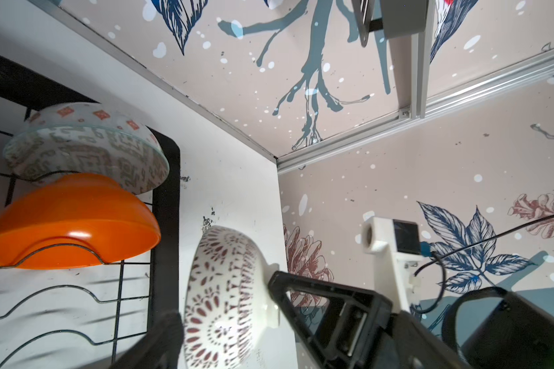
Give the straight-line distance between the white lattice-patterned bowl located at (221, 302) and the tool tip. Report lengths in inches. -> 2.7 inches
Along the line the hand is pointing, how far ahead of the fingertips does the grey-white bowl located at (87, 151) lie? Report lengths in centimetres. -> 18.4 centimetres
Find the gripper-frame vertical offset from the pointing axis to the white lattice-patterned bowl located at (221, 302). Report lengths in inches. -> 1.5 inches down
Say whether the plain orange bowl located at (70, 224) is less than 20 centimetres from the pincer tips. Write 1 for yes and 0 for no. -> 1
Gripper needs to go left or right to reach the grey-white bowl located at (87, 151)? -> left
